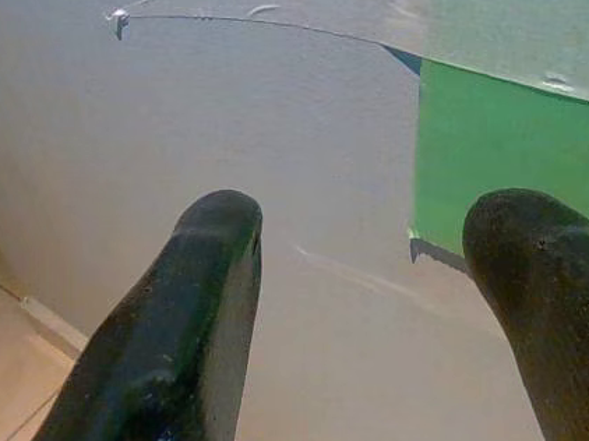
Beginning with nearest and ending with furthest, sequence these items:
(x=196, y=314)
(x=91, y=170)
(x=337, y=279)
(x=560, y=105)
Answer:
(x=196, y=314)
(x=560, y=105)
(x=337, y=279)
(x=91, y=170)

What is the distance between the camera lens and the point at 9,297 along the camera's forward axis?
1031mm

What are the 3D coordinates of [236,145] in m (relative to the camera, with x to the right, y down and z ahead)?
(-0.032, -0.042, 0.317)

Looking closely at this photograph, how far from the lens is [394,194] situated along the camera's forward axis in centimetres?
26.1

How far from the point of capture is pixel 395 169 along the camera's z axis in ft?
0.817

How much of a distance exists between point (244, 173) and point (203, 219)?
24.6 cm

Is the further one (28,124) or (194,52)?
(28,124)

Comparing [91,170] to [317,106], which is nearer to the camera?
[317,106]

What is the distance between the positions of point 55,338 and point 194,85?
0.744 m

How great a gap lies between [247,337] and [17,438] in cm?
93.3

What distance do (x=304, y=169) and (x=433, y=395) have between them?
17.3 cm

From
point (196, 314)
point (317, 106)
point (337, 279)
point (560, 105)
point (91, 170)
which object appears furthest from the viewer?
point (91, 170)

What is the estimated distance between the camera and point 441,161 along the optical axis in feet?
0.742

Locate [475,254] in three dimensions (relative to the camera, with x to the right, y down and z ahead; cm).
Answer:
(3.1, 0.6, 9.7)

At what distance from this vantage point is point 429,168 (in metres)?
0.234

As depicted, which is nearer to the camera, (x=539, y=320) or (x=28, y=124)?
(x=539, y=320)

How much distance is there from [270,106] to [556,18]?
0.148 m

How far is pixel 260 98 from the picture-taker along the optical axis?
0.911 ft

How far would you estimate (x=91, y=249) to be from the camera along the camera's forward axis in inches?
23.86

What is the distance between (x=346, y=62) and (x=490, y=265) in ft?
0.507

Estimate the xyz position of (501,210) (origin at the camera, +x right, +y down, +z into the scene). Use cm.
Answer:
(3.3, -0.2, 8.9)

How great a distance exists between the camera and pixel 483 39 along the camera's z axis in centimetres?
18.0

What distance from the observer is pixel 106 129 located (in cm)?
40.3
